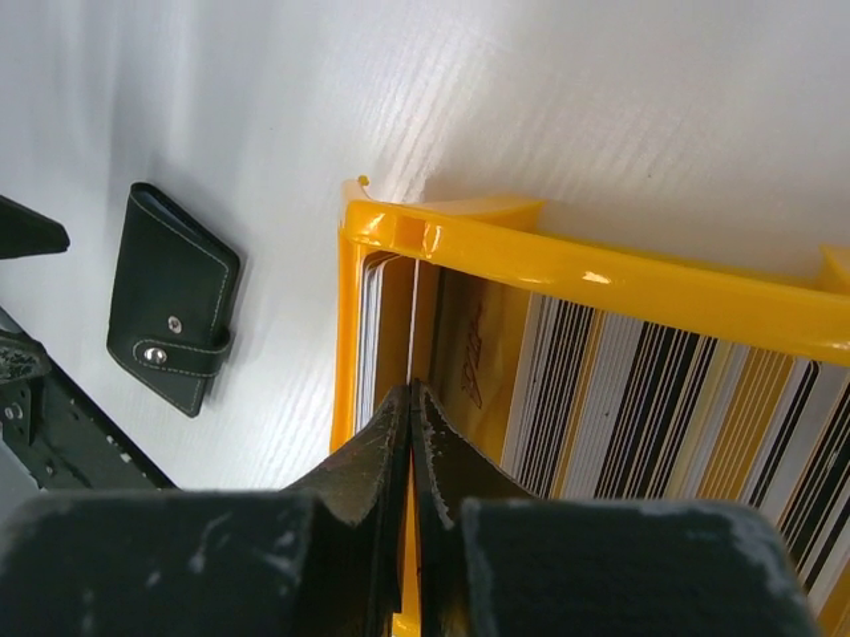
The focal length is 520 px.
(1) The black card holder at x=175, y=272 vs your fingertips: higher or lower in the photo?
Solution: higher
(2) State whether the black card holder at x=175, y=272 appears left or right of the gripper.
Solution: left
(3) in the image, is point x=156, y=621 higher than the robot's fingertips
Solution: no
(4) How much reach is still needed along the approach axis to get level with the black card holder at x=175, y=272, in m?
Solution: around 0.103 m
